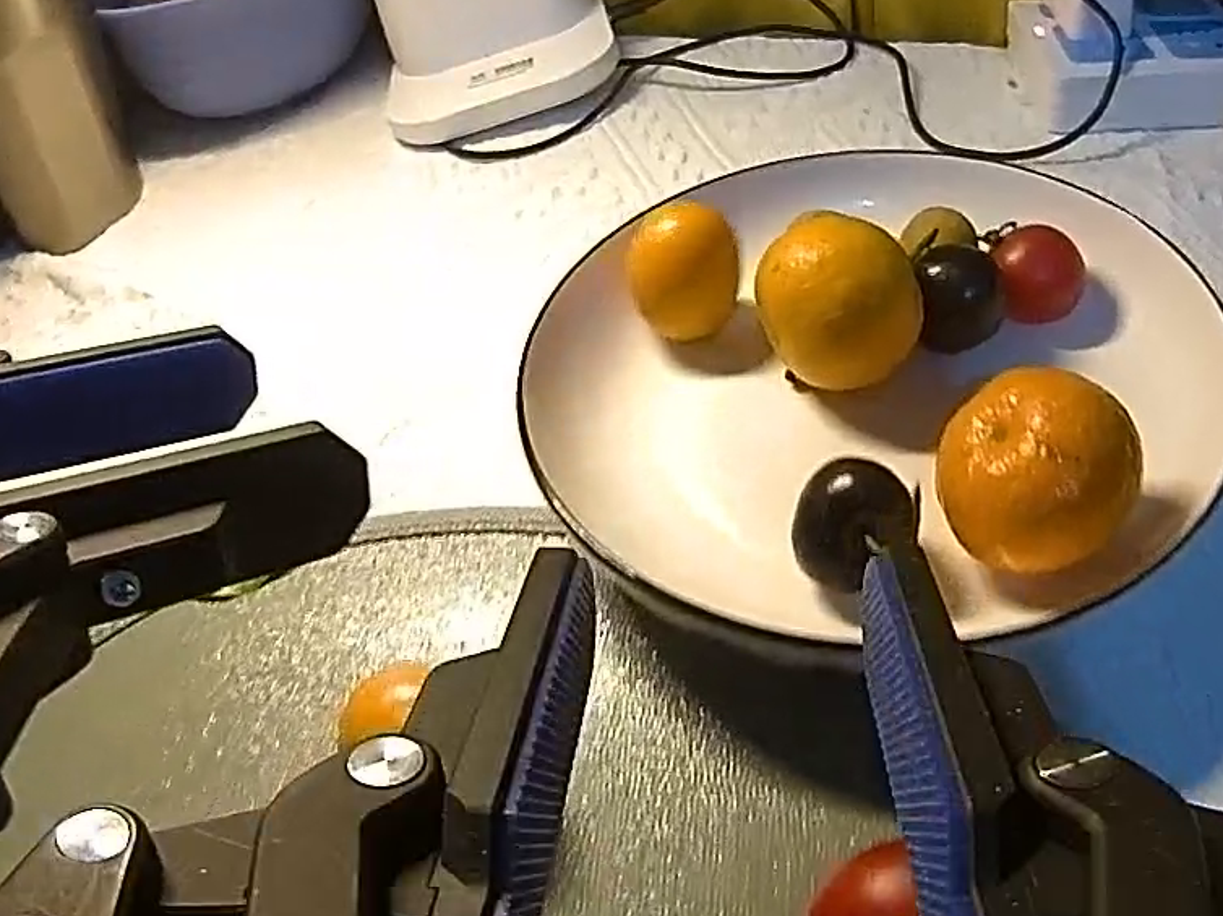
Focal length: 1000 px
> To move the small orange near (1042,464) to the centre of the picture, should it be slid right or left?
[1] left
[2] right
[1] left
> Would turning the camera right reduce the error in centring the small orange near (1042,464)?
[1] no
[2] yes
[2] yes
